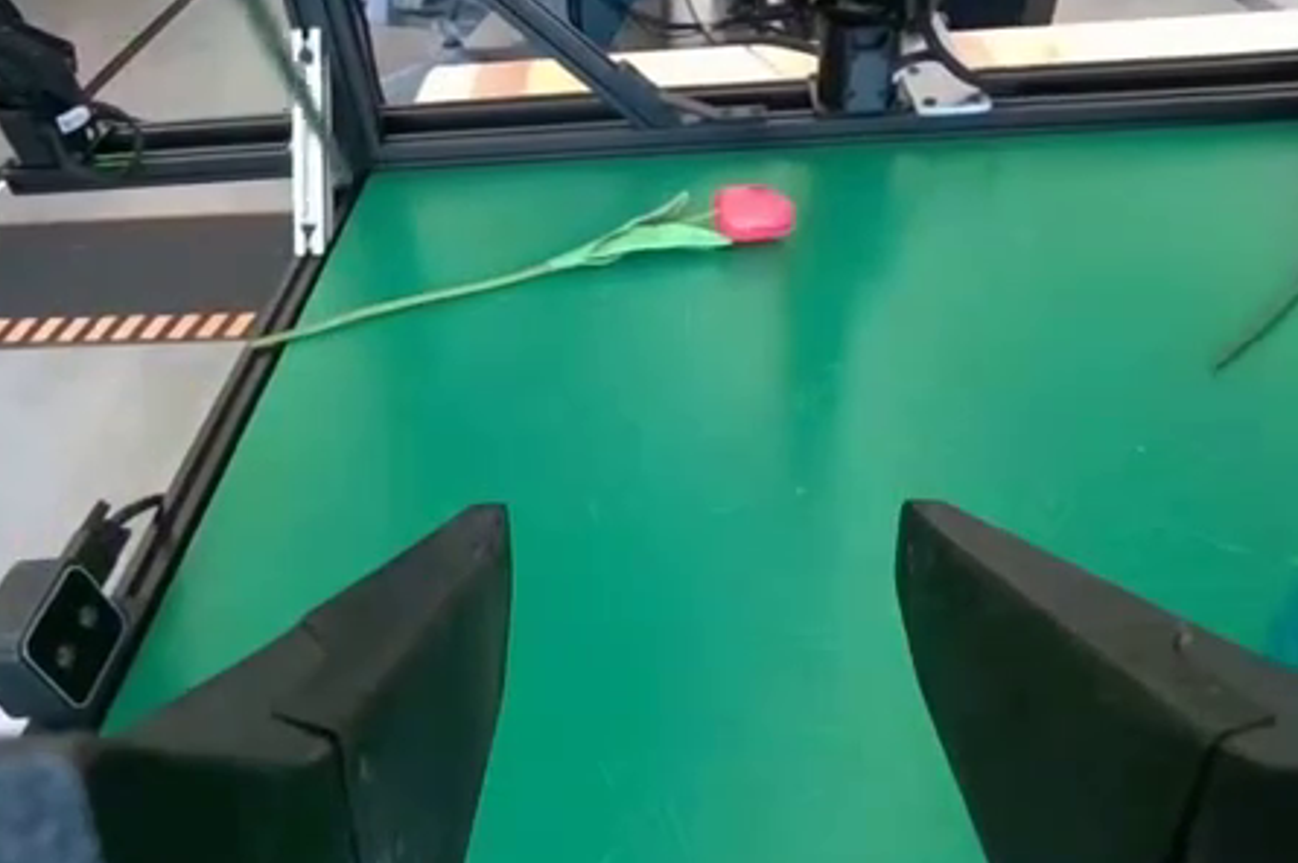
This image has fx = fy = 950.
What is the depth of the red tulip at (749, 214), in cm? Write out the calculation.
Actual size: about 4.9 cm
Edges: (713, 214), (794, 214)
Size in pixels = 794 - 713 = 81 px
Depth = focal length * actual size / size in pixels = 950 * 4.9 / 81 = 57.5 cm
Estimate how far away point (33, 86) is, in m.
0.704
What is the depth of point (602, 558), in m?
0.411
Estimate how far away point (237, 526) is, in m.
0.447
